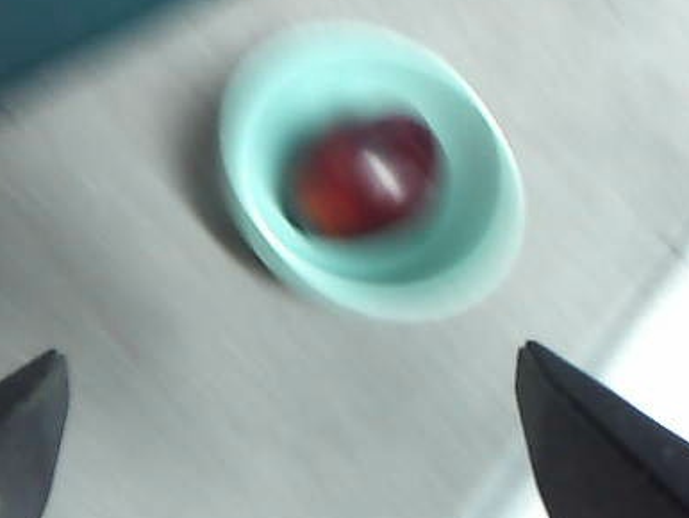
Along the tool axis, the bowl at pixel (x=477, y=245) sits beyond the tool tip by 187 mm.
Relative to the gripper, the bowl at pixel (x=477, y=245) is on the right.
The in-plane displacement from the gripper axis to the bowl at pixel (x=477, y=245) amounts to 71 mm to the right and 68 mm down.
